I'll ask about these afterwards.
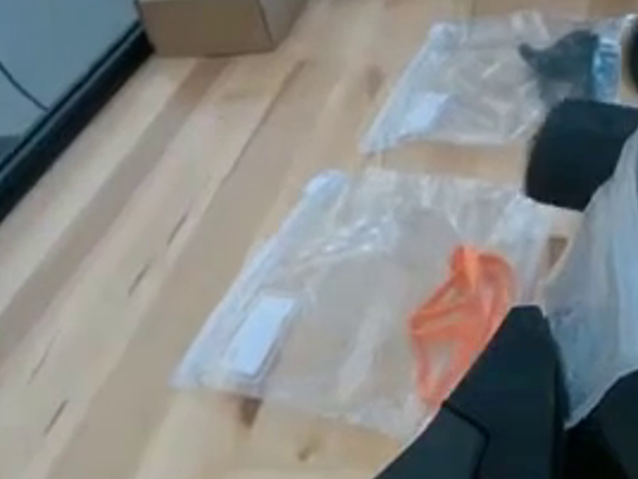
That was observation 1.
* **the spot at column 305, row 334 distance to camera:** 15.2 inches
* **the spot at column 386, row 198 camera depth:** 17.6 inches
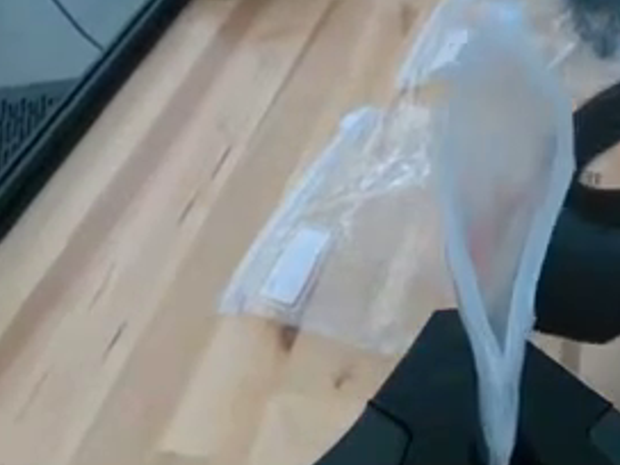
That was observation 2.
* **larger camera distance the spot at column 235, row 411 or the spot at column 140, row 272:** the spot at column 140, row 272
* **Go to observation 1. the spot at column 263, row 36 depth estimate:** 24.3 inches
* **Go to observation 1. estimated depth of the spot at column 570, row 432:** 3.1 inches
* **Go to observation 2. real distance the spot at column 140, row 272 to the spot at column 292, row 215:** 3.6 inches
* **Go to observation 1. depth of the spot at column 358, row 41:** 23.7 inches
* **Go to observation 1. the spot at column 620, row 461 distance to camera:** 2.5 inches
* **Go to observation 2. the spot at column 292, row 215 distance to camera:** 16.3 inches
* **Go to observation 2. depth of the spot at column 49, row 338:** 16.2 inches
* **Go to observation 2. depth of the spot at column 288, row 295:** 14.6 inches
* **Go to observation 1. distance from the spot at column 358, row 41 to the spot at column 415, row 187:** 7.9 inches
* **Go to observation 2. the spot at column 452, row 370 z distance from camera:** 3.3 inches
